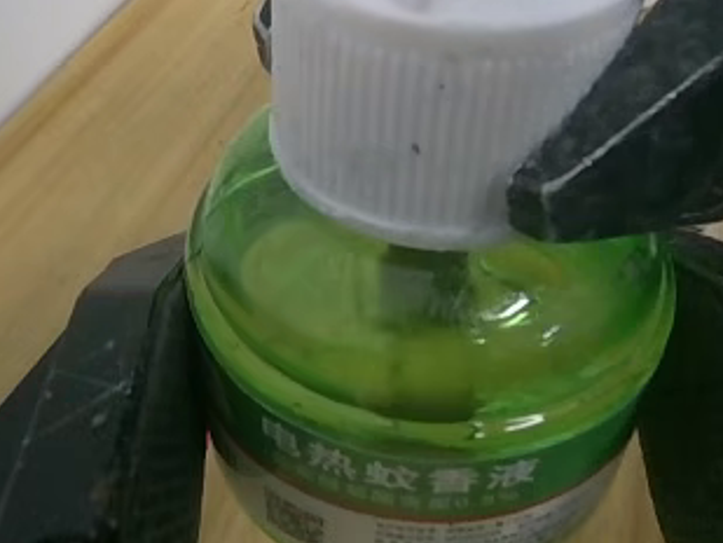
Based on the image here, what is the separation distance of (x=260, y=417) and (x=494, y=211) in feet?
0.080

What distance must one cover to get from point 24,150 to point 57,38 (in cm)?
5.4

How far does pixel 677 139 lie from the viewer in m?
0.064

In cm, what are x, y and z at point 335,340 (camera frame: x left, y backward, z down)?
(0.2, -6.7, 0.5)

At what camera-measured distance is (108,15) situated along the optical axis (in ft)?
1.261

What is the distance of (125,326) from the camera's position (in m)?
0.071

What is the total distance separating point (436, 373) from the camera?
0.067 meters

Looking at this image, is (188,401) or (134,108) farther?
(134,108)

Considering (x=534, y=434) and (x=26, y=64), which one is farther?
(x=26, y=64)

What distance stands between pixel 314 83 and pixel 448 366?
22 mm

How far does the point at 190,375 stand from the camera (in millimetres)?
77

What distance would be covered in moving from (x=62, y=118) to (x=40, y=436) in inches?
11.74

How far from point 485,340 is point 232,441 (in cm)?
2.4

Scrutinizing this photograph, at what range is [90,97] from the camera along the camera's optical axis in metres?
0.349

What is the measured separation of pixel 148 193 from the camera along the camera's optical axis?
1.054 feet

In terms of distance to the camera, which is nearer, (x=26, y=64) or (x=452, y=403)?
(x=452, y=403)

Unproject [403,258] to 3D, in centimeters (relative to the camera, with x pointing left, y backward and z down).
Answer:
(-0.3, -6.6, -0.1)

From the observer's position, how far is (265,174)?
0.239ft

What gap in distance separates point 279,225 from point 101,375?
1.7 cm

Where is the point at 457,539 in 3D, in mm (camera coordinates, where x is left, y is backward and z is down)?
(-7, -74, 21)

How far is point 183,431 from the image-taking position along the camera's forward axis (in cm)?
7.5
